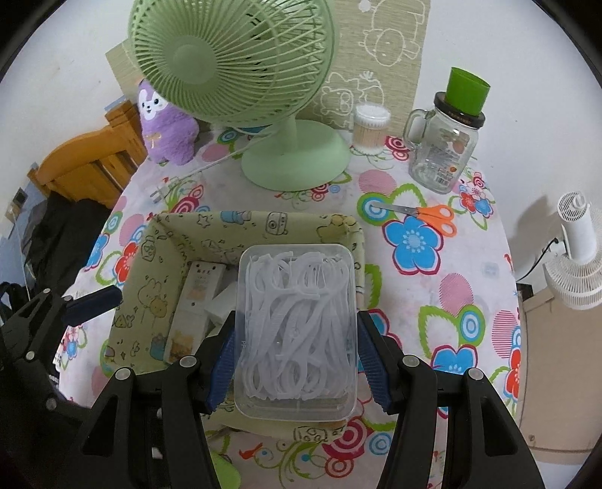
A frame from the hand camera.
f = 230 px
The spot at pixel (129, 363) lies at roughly 151 mm from the camera.
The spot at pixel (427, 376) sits 63 mm from the camera.
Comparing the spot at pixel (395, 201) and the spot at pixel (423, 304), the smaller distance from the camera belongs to the spot at pixel (423, 304).
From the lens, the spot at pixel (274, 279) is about 116 mm away.
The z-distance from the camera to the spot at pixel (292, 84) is 152 mm.
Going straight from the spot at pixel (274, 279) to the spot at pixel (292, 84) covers 157 mm.
